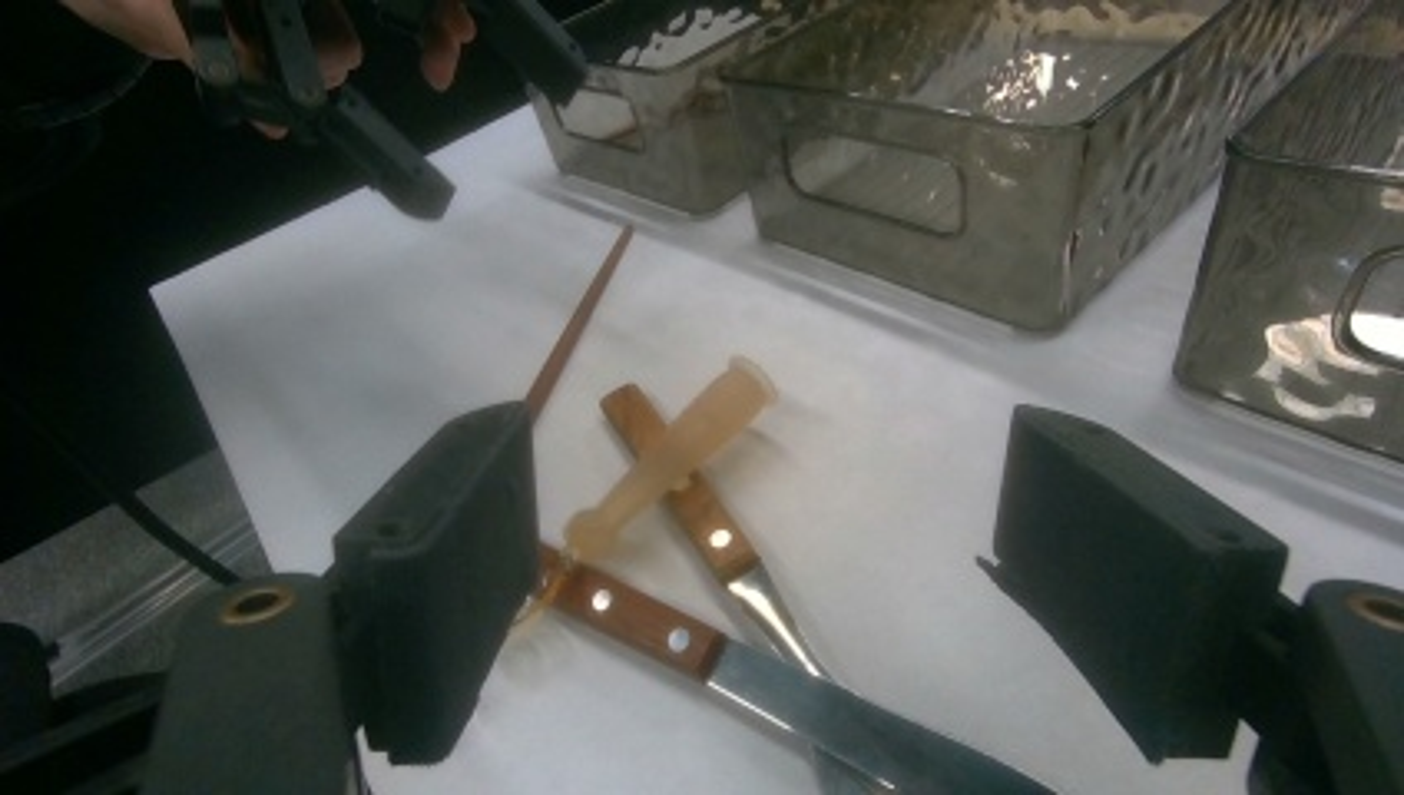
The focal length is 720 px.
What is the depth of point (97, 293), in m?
1.090
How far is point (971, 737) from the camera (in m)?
0.163
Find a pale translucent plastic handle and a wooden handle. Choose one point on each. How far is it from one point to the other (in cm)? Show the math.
Pale translucent plastic handle: pixel (733, 399), depth: about 22.8 cm
Wooden handle: pixel (703, 518), depth: about 21.1 cm
Offset across the image: about 3.6 cm
Depth offset = 22.8 - 21.1 = 1.7 cm
Total distance = sqrt(offset across the image^2 + depth offset^2) = sqrt(3.6^2 + 1.7^2) = 4.0 cm
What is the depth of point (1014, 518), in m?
0.093
